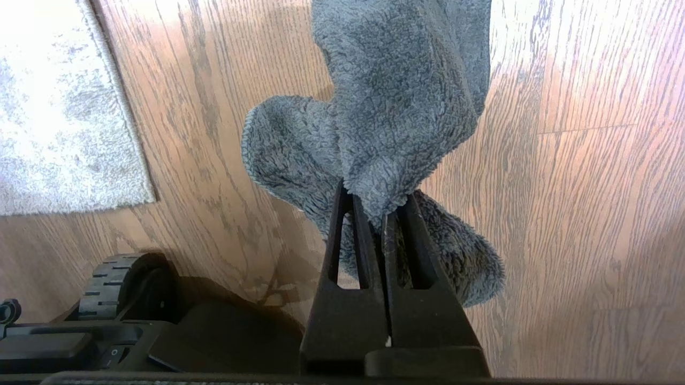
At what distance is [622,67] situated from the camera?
415 mm

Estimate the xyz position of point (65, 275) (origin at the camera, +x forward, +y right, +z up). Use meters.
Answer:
(0.558, -0.453, -0.145)

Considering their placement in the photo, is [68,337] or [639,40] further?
[639,40]

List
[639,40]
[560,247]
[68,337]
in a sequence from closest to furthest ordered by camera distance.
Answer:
1. [68,337]
2. [639,40]
3. [560,247]

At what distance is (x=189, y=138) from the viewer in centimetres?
46.2

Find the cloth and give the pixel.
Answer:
(390, 107)

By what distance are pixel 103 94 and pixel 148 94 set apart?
0.052 meters

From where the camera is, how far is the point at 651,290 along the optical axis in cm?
53.8

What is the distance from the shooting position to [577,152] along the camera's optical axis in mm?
457

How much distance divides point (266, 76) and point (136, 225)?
12.04 inches

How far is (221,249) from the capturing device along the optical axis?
0.530 metres

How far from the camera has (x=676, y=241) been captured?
502mm

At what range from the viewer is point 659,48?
1.332 ft

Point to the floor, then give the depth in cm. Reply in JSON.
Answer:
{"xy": [588, 214], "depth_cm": 49.2}

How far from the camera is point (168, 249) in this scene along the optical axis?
53.3cm

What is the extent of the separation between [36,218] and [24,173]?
0.274ft

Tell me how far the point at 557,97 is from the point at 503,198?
5.77 inches

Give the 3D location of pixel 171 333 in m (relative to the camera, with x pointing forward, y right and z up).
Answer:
(0.382, -0.191, -0.164)

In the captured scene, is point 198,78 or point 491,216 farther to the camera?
point 491,216
